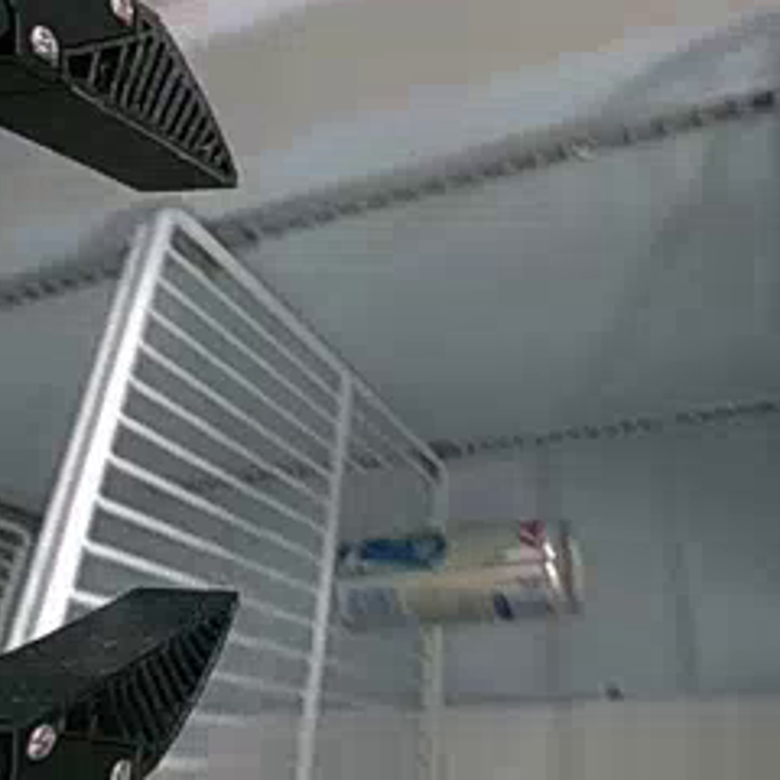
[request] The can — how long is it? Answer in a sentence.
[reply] I'd guess 5.3 inches.
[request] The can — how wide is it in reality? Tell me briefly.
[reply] 1.9 inches or so.
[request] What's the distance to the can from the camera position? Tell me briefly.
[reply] Roughly 14.4 inches.
